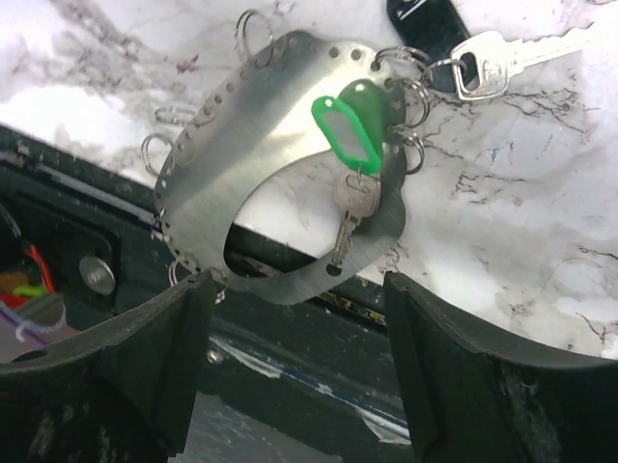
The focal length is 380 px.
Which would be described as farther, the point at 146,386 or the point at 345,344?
the point at 345,344

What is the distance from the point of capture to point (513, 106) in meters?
0.153

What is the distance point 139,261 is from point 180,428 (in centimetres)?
17.2

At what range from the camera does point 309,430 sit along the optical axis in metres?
0.276

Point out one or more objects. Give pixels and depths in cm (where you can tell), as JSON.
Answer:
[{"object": "keyring", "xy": [212, 164]}, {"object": "dark rail", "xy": [290, 376], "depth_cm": 25.8}, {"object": "green-tagged key", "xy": [340, 130], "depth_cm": 16.4}, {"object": "black-headed key", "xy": [497, 53], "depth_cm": 14.7}]

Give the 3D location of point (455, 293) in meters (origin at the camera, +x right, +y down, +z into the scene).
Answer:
(0.075, 0.031, 0.197)

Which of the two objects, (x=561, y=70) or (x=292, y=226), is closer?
(x=561, y=70)

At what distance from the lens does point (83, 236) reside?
25.5cm

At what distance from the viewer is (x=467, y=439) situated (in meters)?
0.072

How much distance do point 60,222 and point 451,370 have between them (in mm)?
270

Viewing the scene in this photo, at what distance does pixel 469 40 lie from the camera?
0.148 meters

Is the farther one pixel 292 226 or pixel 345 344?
pixel 345 344

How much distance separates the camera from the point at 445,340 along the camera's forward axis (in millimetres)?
82

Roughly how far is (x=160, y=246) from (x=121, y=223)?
0.103 ft

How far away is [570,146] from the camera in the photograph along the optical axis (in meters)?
0.153

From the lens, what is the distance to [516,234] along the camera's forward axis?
17.5 cm

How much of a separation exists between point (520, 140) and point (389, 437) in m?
0.204

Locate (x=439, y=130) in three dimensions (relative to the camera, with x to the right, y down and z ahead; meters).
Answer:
(0.056, -0.046, 0.166)
